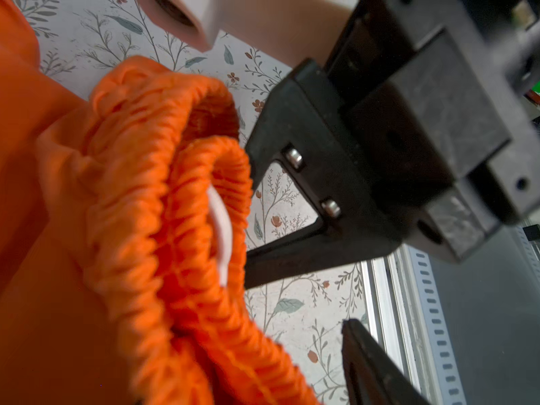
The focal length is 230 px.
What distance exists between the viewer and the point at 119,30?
0.24 meters

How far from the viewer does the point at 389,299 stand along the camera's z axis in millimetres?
258

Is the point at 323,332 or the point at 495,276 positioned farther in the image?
the point at 495,276

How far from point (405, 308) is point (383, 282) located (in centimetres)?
3.8

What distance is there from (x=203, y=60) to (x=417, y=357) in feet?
1.31

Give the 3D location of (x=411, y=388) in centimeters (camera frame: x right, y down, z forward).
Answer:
(3.8, 4.6, 5.9)

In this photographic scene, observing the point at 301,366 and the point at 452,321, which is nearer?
the point at 301,366

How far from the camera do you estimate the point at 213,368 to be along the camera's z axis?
0.06 meters

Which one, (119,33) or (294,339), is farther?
(119,33)

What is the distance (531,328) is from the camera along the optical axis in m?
0.36

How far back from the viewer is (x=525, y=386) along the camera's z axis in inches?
11.87

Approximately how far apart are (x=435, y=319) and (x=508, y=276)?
255 mm

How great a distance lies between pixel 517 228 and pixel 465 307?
1.159ft

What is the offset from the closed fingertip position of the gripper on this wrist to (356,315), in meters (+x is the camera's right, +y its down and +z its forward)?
(0.086, 0.059, 0.135)

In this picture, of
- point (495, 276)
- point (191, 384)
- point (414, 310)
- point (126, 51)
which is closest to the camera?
point (191, 384)

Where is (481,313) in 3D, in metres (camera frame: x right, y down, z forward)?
(0.308, 0.151, 0.320)

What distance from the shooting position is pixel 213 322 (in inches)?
2.23

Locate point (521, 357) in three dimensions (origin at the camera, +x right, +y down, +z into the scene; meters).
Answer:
(0.371, 0.215, 0.322)

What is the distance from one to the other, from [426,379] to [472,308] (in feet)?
0.49

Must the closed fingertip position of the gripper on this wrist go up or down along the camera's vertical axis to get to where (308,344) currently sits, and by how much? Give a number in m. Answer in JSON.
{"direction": "down", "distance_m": 0.067}

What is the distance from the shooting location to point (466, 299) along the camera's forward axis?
31.7 cm

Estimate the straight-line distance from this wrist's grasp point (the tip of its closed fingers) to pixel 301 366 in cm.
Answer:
12.5

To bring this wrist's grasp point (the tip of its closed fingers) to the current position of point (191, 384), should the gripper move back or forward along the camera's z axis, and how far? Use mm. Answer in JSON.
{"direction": "back", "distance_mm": 42}

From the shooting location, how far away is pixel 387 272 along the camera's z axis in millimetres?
273

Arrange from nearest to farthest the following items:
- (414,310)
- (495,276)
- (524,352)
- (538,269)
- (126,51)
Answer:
(126,51) < (414,310) < (524,352) < (495,276) < (538,269)

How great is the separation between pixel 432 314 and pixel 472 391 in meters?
0.09

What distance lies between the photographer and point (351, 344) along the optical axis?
81 millimetres
